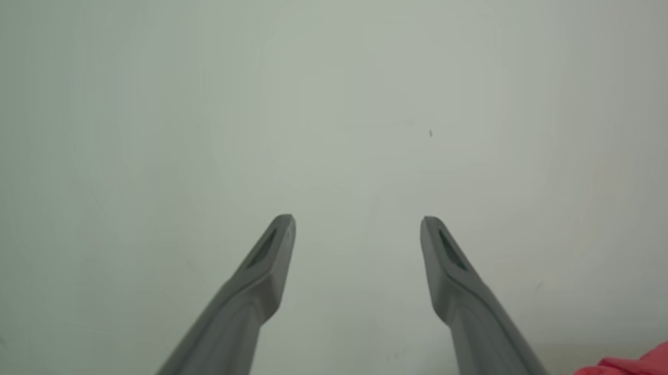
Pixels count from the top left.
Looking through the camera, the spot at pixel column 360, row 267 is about 20 in away.
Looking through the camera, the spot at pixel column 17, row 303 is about 25 in away.
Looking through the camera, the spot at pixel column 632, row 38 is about 15 in away.
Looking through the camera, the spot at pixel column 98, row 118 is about 21 in away.
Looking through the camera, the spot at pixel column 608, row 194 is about 17 in away.
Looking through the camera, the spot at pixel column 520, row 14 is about 16 in away.
